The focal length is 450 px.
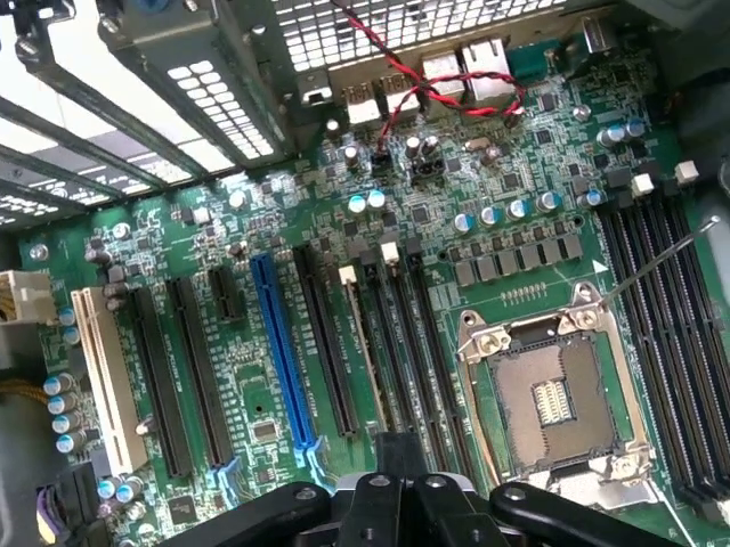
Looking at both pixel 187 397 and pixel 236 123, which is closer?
pixel 236 123

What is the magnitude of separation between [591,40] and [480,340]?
0.138 m

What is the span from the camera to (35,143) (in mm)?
146

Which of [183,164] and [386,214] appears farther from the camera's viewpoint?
[386,214]

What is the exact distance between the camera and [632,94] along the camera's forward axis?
21.4 cm

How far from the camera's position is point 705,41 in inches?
7.18

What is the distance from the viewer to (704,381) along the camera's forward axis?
20.5 centimetres

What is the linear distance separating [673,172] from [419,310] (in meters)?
0.138

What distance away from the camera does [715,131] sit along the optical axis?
0.629 ft

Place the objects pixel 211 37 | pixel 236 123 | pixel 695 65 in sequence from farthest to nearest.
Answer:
pixel 695 65 > pixel 236 123 > pixel 211 37

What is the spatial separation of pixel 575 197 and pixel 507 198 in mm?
33

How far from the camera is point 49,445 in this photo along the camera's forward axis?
20.9 cm

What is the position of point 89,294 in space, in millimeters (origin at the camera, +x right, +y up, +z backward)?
(-123, -7, -200)

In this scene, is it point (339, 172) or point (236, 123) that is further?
point (339, 172)

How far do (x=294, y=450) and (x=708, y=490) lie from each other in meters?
0.186

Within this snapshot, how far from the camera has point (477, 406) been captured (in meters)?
0.210

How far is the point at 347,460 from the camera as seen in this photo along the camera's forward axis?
211 millimetres

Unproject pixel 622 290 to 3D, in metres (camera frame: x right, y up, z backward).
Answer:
(0.110, -0.005, -0.190)

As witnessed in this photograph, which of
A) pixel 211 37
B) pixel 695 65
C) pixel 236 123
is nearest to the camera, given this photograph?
pixel 211 37

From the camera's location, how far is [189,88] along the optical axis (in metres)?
0.133

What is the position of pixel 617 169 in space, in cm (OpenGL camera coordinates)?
(11.8, 5.1, -20.7)

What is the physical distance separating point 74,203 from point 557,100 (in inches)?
9.15

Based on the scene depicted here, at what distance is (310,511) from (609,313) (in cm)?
17.4
